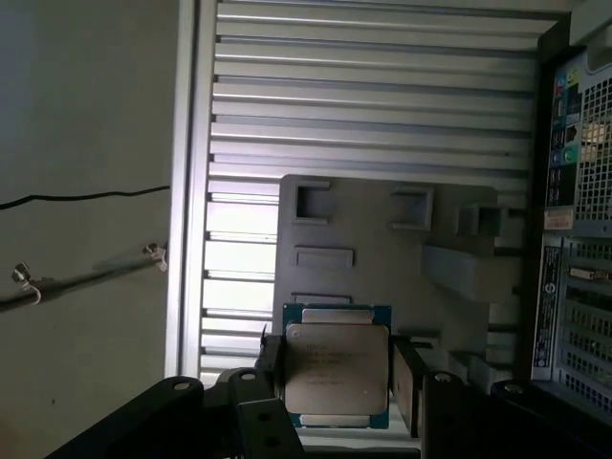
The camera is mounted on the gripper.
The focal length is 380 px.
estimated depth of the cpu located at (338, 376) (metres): 0.156
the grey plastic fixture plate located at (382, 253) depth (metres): 0.377
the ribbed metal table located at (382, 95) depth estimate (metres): 0.379
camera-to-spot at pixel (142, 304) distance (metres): 1.213
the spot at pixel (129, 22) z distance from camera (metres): 1.191
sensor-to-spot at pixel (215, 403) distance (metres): 0.108
